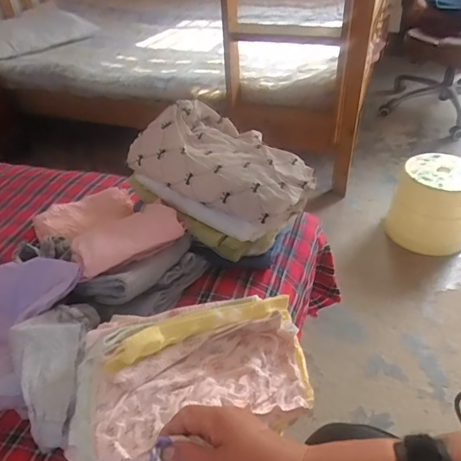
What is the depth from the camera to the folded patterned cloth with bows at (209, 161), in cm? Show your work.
Edge pixels: (143, 130), (298, 214)
True size across the line of sight ~ 28.2 cm
Size in the image = sqrt((298 - 143)**2 + (214 - 130)**2) = 176 px
Focal length ~ 430 px
Depth = focal length * true size / size in the image = 430 * 28.2 / 176 = 68.9 cm
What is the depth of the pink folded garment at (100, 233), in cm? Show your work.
Edge pixels: (34, 220), (183, 233)
True size across the line of sight ~ 24.4 cm
Size in the image = sqrt((183 - 34)**2 + (233 - 220)**2) = 150 px
Depth = focal length * true size / size in the image = 430 * 24.4 / 150 = 69.9 cm
